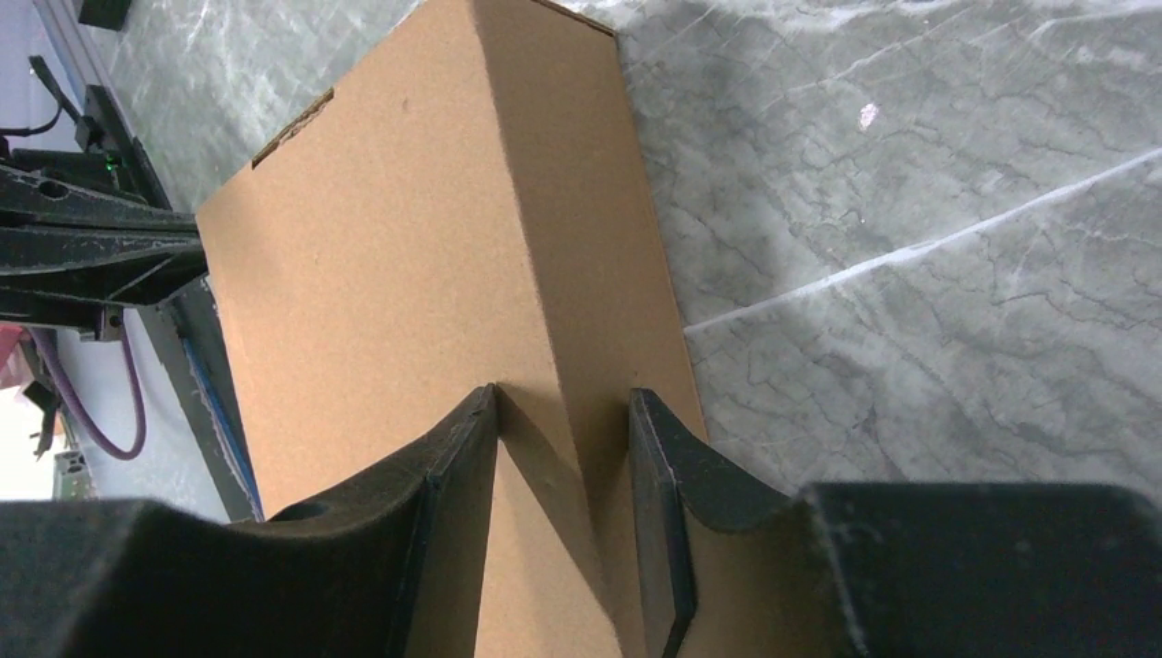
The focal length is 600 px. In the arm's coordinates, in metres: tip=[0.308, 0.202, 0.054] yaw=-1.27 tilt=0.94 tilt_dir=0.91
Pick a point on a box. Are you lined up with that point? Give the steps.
Box: pixel (433, 243)
Spot straight below the gripper: (568, 400)
Error right in the image: about -0.030 m
Error up in the image: about 0.040 m
Image right, in the arm's axes = (cos(yaw), sin(yaw)) = (cos(-1.27), sin(-1.27)) = (0.296, -0.955)
Image up, in the arm's axes = (-sin(yaw), cos(yaw)) = (0.955, 0.296)
Move = error right * image right + error up * image up = -0.030 * (0.296, -0.955) + 0.040 * (0.955, 0.296) = (0.029, 0.040) m
Goal = tip + move = (0.308, 0.202) + (0.029, 0.040) = (0.337, 0.242) m
Distance to move = sqrt(0.029^2 + 0.040^2) = 0.049 m
Lined up (within 0.02 m)? 0.049 >= 0.02, so no
